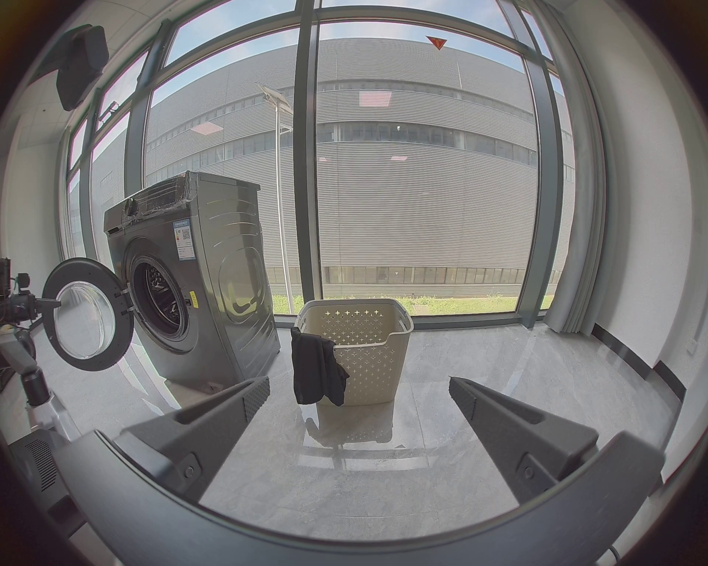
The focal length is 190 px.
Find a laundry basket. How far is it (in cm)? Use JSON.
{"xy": [370, 331], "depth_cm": 80.6}
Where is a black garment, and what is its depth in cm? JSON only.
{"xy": [318, 372], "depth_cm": 53.9}
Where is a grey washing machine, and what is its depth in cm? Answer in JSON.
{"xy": [185, 240], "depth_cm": 40.3}
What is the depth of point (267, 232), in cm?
101.1
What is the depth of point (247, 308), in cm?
68.0
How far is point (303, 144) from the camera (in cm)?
75.1
